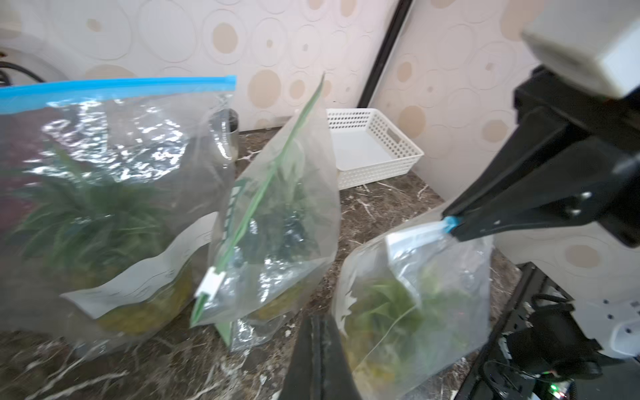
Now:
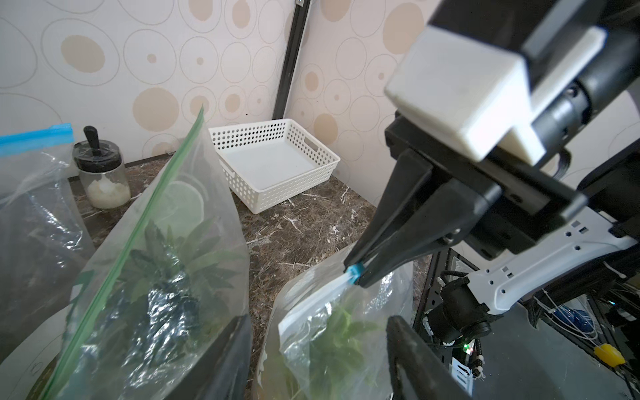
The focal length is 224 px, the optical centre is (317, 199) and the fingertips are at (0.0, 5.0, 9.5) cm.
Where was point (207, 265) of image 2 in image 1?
[311, 205]
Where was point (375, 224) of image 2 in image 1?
[484, 178]
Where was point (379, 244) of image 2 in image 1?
[484, 200]
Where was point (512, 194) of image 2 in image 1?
out of view
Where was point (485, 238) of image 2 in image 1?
[630, 219]
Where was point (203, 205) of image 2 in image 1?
[304, 163]
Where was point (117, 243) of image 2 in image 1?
[266, 162]
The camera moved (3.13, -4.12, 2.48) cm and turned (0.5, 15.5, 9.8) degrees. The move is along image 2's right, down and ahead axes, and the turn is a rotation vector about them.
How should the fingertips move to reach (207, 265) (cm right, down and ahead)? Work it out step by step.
Match in image 1: (311, 205)
Lens distortion: small
Without the rotation = (311, 205) rotated by (-0.5, -15.5, -9.8) degrees = (250, 214)
Parallax in y = 214 - 265 = -51 px
Pixels from centre = 214 - 199 = 15 px
Depth = (focal length × move down - pixels from centre × move ahead) / parallax = (224 × (-4.12) - 15 × 2.48) / (-51) = (-922.88 - 37.2) / (-51) = -960.08 / (-51) = 18.8 cm
Right of the camera ≈ -9.2 cm
Down from the camera ≈ 5.2 cm
Offset = (right, down, depth) - fingertips = (-9.2, 5.2, 18.8) - (0.0, 5.0, 9.5) = (-9.2, 0.2, 9.3) cm
Would closing now pinch that exact spot? no
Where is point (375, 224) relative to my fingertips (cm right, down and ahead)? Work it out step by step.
Match in image 1: (484, 178)
Lens distortion: small
Without the rotation = (484, 178) rotated by (-0.5, -15.5, -9.8) degrees = (399, 163)
Parallax in y = 163 - 224 = -61 px
Pixels from centre = 163 - 199 = -36 px
Depth = (focal length × move down - pixels from centre × move ahead) / parallax = (224 × (-4.12) - (-36) × 2.48) / (-61) = (-922.88 - (-89.28)) / (-61) = -833.6 / (-61) = 13.7 cm
Right of the camera = (x - centre x) × depth / focal length = (375 - 317) × 13.7 / 224 = 3.5 cm
Down from the camera = (y - centre y) × depth / focal length = (224 - 199) × 13.7 / 224 = 1.5 cm
Offset = (right, down, depth) - fingertips = (3.5, 1.5, 13.7) - (0.0, 5.0, 9.5) = (3.5, -3.5, 4.2) cm
Would closing now pinch that exact spot? no
